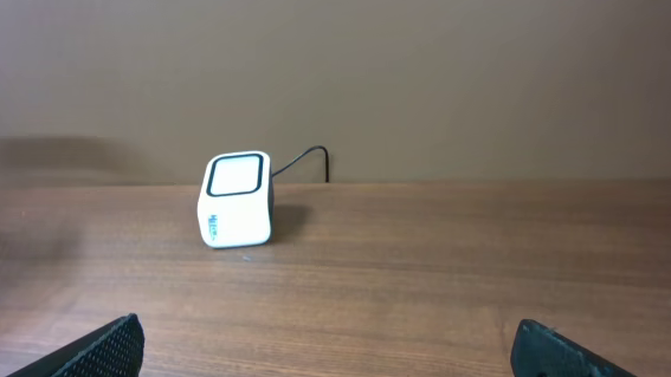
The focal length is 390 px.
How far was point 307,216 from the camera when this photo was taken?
54.7 centimetres

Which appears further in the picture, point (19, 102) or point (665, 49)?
point (19, 102)

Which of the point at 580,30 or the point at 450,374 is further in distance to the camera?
the point at 580,30

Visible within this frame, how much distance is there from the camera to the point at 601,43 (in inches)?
19.62

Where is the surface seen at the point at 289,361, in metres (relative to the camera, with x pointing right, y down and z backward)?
(-0.039, 0.145, -0.317)

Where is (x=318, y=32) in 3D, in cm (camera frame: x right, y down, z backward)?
(-2.4, -22.1, -54.6)

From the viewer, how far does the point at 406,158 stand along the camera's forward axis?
60.9 cm

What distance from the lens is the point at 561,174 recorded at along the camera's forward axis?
582 mm

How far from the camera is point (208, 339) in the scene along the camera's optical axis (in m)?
0.34

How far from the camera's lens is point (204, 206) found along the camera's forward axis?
1.546 ft

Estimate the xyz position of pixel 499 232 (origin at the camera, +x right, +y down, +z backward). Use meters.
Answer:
(0.200, 0.053, -0.469)

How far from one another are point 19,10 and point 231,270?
56.0 cm

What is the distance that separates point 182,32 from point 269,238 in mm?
342

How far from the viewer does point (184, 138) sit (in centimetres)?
65.7

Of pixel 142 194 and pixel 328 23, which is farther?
pixel 142 194

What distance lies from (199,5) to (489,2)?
0.40 meters

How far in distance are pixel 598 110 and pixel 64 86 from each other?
83.9 centimetres

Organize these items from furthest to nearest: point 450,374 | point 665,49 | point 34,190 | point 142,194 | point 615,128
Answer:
point 34,190 → point 142,194 → point 615,128 → point 665,49 → point 450,374

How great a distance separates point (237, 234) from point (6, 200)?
0.55m

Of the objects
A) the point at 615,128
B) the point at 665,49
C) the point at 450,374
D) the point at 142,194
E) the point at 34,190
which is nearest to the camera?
the point at 450,374

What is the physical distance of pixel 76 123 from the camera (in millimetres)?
678

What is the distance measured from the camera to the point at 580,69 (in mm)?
515

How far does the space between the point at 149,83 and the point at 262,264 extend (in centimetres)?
38.2
